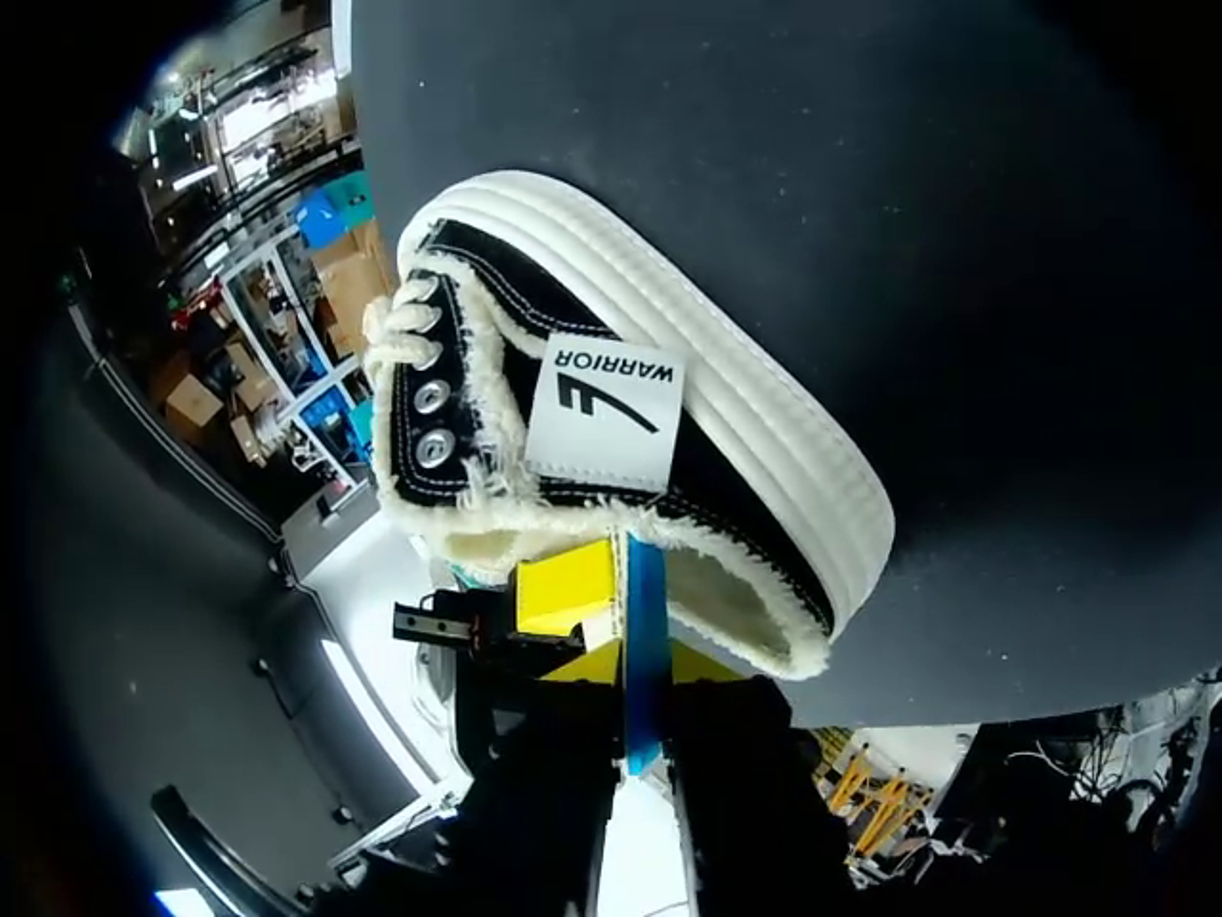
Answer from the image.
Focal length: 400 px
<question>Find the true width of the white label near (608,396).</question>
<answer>3.5 cm</answer>
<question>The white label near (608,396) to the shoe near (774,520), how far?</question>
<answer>5.0 cm</answer>
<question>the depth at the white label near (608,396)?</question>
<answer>9.3 cm</answer>
